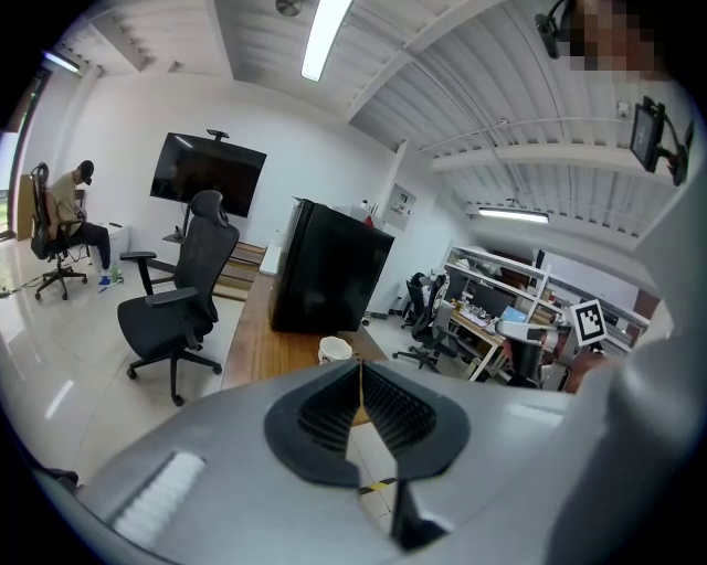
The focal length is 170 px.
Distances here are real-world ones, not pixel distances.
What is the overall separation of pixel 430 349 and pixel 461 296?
159.2 cm

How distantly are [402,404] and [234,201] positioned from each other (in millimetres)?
2006

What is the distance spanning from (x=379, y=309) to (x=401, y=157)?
8.056 ft

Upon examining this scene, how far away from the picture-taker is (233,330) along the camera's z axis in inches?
54.34

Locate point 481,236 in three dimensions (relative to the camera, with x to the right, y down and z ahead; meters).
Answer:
(3.262, -1.151, 3.679)

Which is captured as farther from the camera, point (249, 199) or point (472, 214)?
point (472, 214)

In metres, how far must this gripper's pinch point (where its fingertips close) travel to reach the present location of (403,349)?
2.37

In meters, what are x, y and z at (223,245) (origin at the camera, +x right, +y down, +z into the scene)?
(-0.719, -0.192, 0.760)

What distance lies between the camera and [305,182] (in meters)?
1.88

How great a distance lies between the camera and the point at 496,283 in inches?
99.62

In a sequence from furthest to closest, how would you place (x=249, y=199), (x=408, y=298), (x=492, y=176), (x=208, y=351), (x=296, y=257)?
(x=408, y=298) → (x=492, y=176) → (x=249, y=199) → (x=208, y=351) → (x=296, y=257)

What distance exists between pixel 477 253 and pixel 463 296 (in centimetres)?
113.0

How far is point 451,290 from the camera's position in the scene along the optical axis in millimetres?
3070

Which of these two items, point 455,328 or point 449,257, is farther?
point 449,257

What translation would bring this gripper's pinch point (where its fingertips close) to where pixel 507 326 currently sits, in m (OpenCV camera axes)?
(0.238, 0.021, 0.101)

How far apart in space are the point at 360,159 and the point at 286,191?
3.677 ft

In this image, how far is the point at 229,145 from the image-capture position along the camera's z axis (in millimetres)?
1138

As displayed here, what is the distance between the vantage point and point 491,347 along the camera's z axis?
2228mm

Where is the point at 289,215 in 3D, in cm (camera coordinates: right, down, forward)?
(-83.3, -82.6, 195.4)

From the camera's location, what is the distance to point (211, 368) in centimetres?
90.0

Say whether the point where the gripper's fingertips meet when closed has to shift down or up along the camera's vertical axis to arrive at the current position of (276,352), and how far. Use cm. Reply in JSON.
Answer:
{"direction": "down", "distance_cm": 18.3}

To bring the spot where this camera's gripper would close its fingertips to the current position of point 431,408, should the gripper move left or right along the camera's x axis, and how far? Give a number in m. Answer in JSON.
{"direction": "right", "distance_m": 0.023}

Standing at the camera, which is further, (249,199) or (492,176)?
(492,176)

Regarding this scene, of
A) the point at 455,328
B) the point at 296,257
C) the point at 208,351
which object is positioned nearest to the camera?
the point at 296,257

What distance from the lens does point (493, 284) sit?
261.6 cm

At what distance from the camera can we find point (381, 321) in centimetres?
283.1

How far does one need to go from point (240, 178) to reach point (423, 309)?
9.768ft
